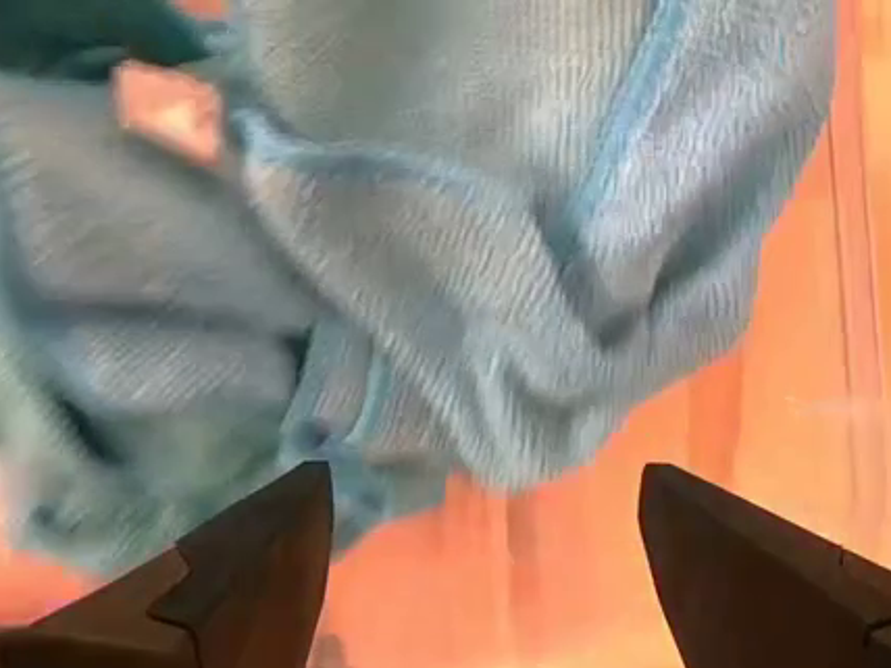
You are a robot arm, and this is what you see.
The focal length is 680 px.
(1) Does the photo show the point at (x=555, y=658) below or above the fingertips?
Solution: The point at (x=555, y=658) appears below the fingertips in the photo.
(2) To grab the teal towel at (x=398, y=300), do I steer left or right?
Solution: Left, I think.
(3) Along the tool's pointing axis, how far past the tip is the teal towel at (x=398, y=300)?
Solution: Still 1.6 in.
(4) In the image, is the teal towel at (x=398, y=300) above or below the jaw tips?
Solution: In the image, the teal towel at (x=398, y=300) is above the jaw tips.
